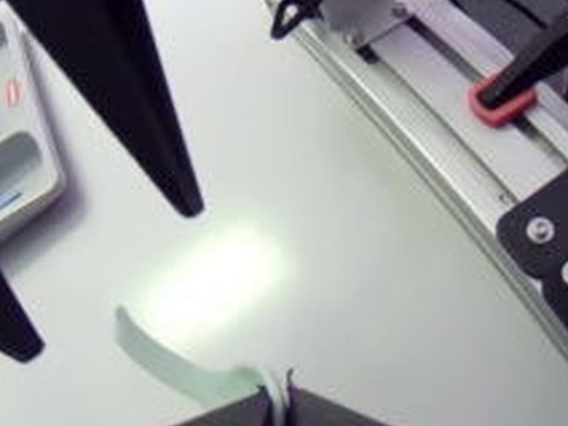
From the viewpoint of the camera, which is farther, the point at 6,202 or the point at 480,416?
the point at 6,202

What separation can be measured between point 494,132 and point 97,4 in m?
0.268

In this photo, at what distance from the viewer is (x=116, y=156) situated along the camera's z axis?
0.468 metres

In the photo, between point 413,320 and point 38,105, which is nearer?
point 413,320

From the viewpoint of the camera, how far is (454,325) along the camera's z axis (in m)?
0.332

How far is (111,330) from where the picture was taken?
39.5 cm

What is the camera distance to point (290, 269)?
378 millimetres

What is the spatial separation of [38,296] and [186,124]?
173 mm

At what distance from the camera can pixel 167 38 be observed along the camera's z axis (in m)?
0.518

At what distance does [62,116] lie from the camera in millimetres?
513

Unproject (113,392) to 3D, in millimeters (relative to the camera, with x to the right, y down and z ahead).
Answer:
(-111, 116, 373)

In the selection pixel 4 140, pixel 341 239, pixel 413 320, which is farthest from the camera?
pixel 4 140

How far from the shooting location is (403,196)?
1.242 ft

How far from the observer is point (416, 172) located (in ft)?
1.257

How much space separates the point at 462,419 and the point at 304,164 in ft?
0.646

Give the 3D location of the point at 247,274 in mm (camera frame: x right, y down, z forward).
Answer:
(-23, 39, 385)

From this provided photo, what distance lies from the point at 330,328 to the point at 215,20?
29.8cm
